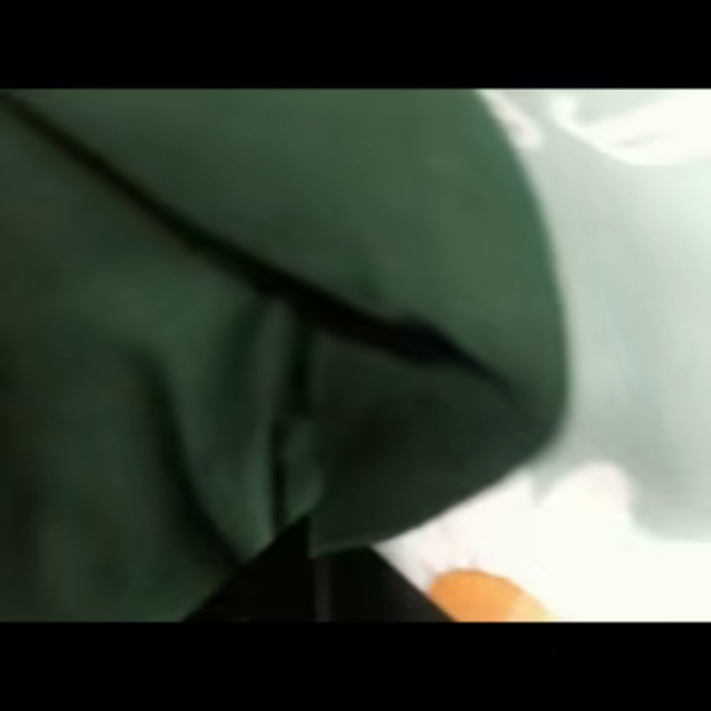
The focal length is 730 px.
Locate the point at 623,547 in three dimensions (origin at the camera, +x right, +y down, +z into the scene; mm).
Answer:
(62, 30, 144)

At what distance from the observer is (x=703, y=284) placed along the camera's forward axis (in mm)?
111

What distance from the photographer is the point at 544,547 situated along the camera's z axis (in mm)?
158

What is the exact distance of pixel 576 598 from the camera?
157mm

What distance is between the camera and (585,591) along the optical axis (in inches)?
6.11

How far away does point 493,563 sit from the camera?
6.66 inches

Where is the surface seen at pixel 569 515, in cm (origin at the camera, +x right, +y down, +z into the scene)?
(5.4, 2.5, 15.0)

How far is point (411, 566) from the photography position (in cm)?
18.5

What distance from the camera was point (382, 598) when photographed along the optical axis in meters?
0.139

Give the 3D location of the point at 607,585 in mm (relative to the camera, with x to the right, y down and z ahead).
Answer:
(62, 39, 151)

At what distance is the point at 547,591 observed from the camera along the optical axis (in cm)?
16.2

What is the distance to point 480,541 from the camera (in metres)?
0.169

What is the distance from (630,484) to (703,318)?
0.123 ft
